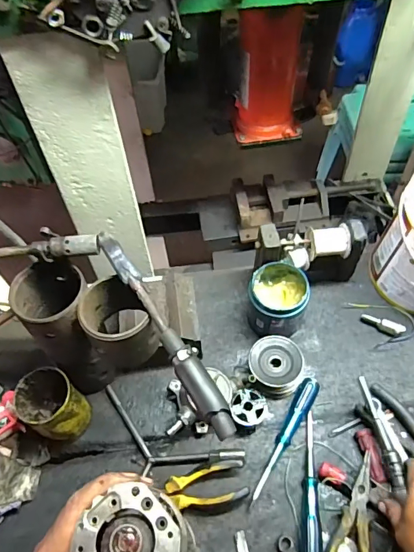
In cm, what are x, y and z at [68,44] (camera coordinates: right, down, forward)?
(-18.2, -30.3, 57.9)

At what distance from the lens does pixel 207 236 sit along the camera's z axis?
108.4 centimetres

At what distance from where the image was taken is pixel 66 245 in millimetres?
528

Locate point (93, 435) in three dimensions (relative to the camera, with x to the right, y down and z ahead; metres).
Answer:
(-0.171, 0.241, 0.666)

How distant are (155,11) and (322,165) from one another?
5.126 ft

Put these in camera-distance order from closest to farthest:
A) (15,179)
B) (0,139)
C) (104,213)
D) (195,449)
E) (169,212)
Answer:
(195,449), (104,213), (169,212), (0,139), (15,179)

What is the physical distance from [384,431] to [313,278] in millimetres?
284

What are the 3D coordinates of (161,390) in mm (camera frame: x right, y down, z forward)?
(-72, 180, 695)

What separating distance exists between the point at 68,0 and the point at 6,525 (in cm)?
67.6

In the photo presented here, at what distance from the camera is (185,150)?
2.470 meters

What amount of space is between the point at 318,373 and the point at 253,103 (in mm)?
490

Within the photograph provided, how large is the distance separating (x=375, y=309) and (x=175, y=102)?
6.644ft

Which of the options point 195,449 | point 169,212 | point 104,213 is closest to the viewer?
point 195,449

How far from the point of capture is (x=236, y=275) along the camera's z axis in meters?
0.790

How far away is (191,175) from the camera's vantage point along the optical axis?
8.258 ft

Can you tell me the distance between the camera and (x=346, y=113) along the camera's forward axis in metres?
1.638

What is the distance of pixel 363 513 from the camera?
567 mm

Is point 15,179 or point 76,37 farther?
point 15,179

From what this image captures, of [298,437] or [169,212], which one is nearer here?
[298,437]

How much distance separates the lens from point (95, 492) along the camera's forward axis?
0.333 m

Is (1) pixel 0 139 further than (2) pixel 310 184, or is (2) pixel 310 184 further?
(1) pixel 0 139

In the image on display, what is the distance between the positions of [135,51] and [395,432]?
7.827 feet

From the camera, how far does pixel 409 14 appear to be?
0.872 m
